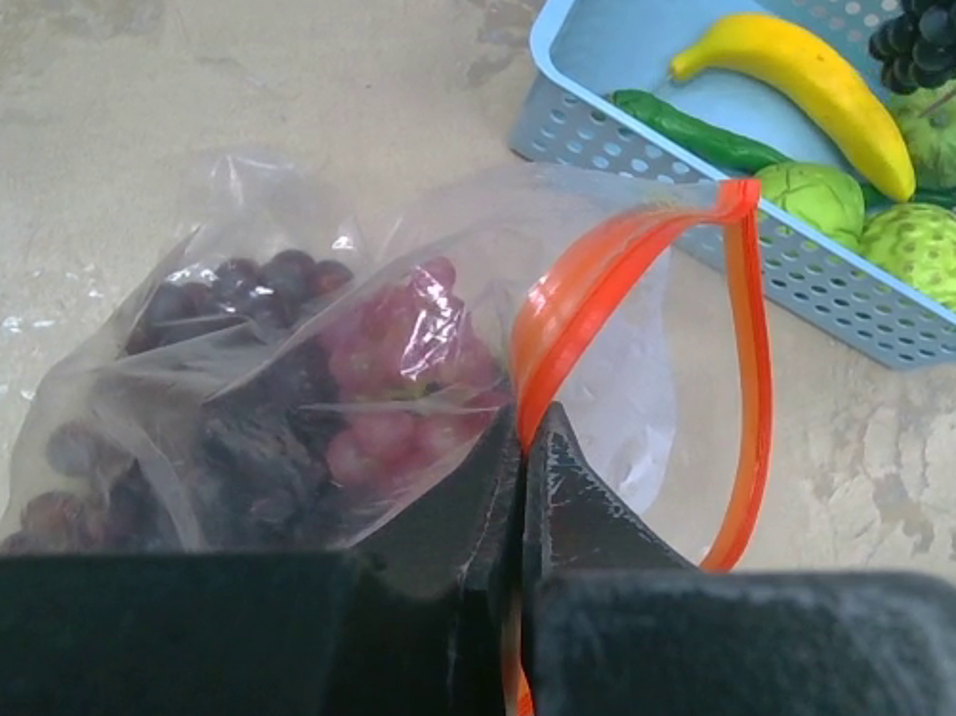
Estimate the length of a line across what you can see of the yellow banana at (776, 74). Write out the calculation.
Real size ~ 13.6 cm
Opposite edges: (705, 36), (906, 145)
Apparent size = sqrt((906 - 705)**2 + (145 - 36)**2) = 229 px
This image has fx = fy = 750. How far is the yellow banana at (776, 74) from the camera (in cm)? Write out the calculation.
Depth = focal length * real size / apparent size = 750 * 13.6 / 229 = 44.5 cm
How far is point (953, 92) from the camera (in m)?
0.39
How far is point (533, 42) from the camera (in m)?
0.32
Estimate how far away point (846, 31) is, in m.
0.47
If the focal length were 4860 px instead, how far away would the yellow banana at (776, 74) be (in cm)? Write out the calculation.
Depth = focal length * real size / apparent size = 4860 * 13.6 / 229 = 288.6 cm
